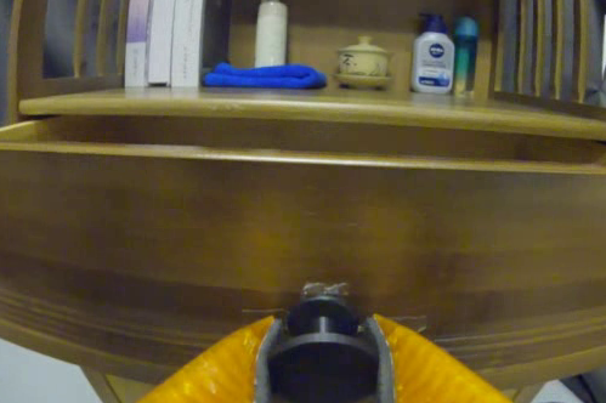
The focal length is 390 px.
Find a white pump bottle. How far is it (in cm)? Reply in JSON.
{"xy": [273, 10], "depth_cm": 51.9}
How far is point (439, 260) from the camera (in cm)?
14.2
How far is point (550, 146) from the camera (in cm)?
29.7
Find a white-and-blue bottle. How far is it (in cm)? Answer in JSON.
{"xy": [435, 46], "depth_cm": 53.5}
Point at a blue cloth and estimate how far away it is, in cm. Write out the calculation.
Position in the image: (289, 77)
Opposite edges: (205, 75), (324, 77)
Size in the image = √((324 - 205)² + (77 - 75)²) = 119 px
Real size ≈ 14.4 cm
Distance from the camera = focal length · real size / size in the image = 390 · 14.4 / 119 = 47.2 cm
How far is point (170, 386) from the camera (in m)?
0.09
